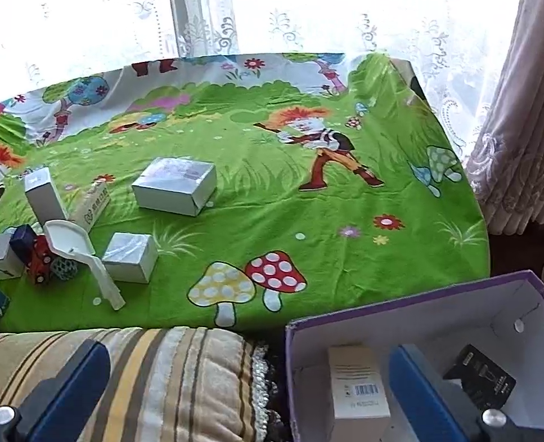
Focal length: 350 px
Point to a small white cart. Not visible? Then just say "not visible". not visible
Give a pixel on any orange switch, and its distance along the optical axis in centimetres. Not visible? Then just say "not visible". not visible
